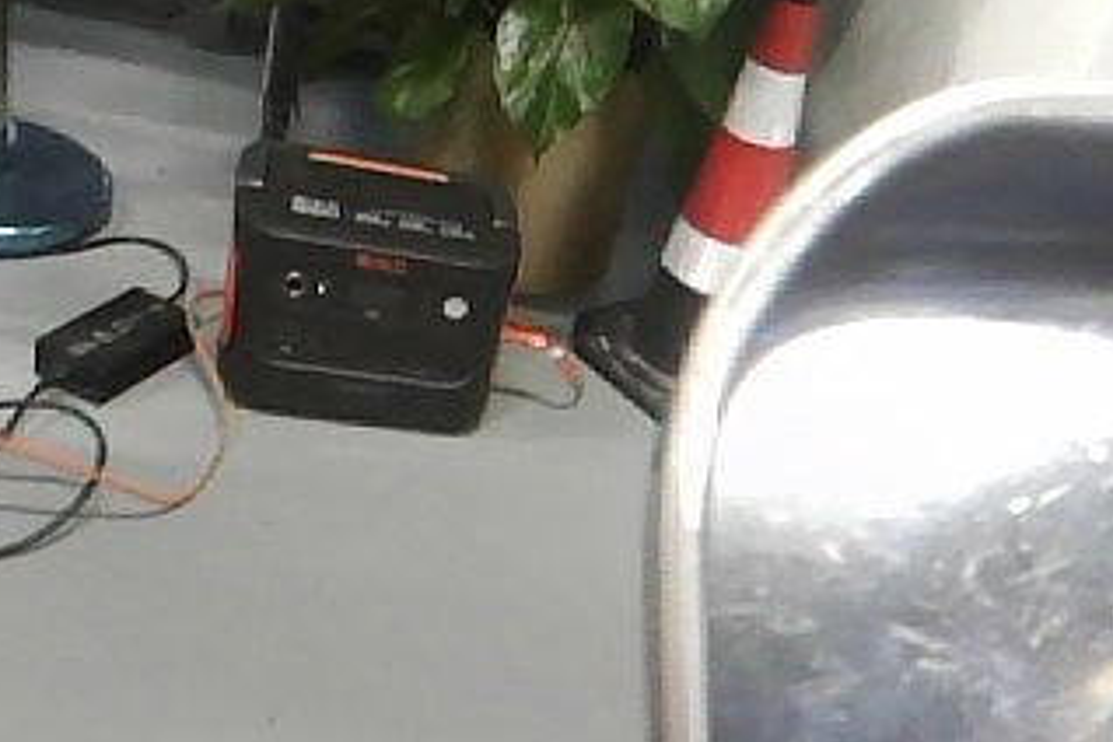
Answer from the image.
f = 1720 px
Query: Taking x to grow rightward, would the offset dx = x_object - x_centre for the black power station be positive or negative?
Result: negative
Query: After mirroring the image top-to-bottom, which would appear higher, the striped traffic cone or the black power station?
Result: the black power station
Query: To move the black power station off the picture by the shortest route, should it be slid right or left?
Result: left
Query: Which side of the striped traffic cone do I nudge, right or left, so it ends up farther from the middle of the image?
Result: left
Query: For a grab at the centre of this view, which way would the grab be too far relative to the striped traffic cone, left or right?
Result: left
